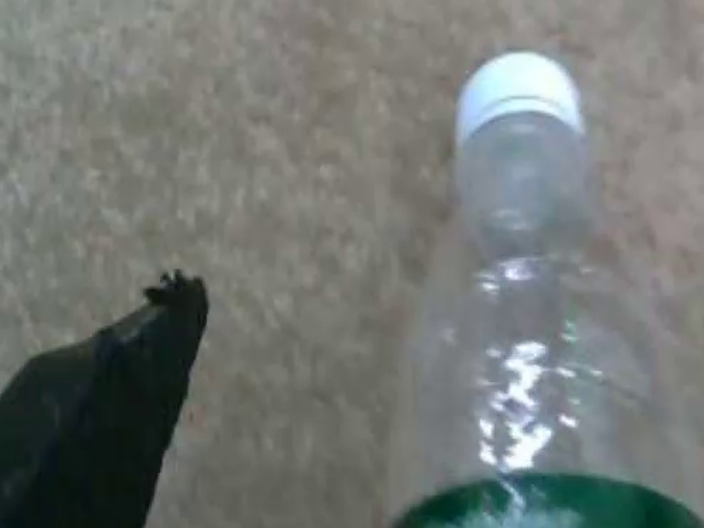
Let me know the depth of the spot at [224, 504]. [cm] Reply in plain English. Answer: The camera sees the spot at [224, 504] at a depth of 14.8 cm.
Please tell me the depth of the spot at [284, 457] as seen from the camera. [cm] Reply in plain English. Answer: The distance from the camera to the spot at [284, 457] is 15.4 cm.
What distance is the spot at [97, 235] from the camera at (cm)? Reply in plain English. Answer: The distance between the lens and the spot at [97, 235] is 17.4 cm.
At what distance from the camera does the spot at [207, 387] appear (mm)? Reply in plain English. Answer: The range from the camera to the spot at [207, 387] is 160 mm.
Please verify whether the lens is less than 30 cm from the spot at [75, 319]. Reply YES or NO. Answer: YES.
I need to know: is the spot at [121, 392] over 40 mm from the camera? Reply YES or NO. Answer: YES.
